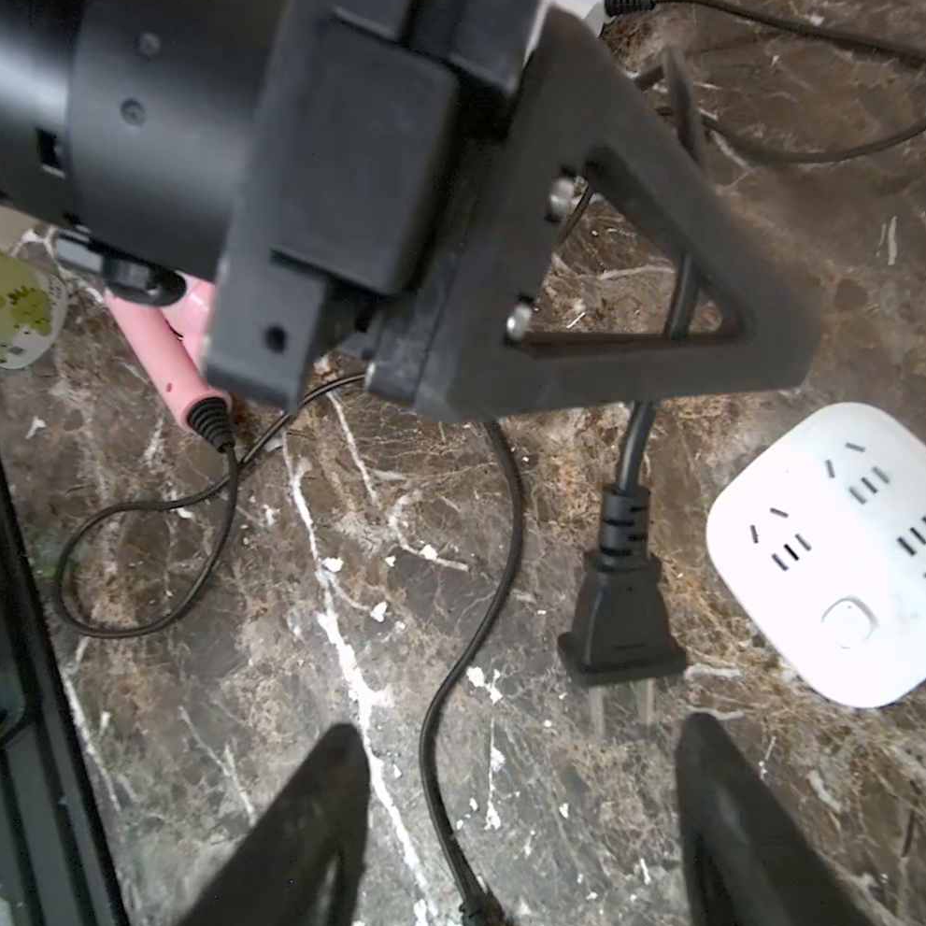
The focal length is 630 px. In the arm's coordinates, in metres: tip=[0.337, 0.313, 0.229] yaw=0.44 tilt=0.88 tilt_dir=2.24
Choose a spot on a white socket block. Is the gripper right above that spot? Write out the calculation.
White socket block: at (867, 557)
Where the gripper would land: (646, 697)
Gap right in the picture ~ 0.095 m
Gap up in the picture ~ 0.051 m
Picture right, in the arm's axes = (cos(yaw), sin(yaw)) = (cos(0.44), sin(0.44)) = (0.905, 0.426)
Picture up, in the arm's axes = (-sin(yaw), cos(yaw)) = (-0.426, 0.905)
Move = gap right * picture right + gap up * picture up = 0.095 * (0.905, 0.426) + 0.051 * (-0.426, 0.905) = (0.064, 0.087) m
New position = tip + move = (0.337, 0.313) + (0.064, 0.087) = (0.401, 0.400) m
Length of the move = sqrt(0.064**2 + 0.087**2) = 0.108 m
Lined up (within 0.02 m)? 0.108 >= 0.02, so no
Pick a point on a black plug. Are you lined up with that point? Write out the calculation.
Black plug: at (630, 604)
Where the gripper would land: (646, 697)
Gap right in the picture ~ 0.012 m (measured parallel to the ground, though from here the point appears left of the landing spot)
Gap up in the picture ~ 0.024 m
Picture right, in the arm's axes = (cos(yaw), sin(yaw)) = (cos(0.44), sin(0.44)) = (0.905, 0.426)
Picture up, in the arm's axes = (-sin(yaw), cos(yaw)) = (-0.426, 0.905)
Move = gap right * picture right + gap up * picture up = 0.012 * (0.905, 0.426) + 0.024 * (-0.426, 0.905) = (0.001, 0.027) m
New position = tip + move = (0.337, 0.313) + (0.001, 0.027) = (0.338, 0.340) m
Length of the move = sqrt(0.001**2 + 0.027**2) = 0.027 m
Lined up (within 0.02 m)? 0.027 >= 0.02, so no
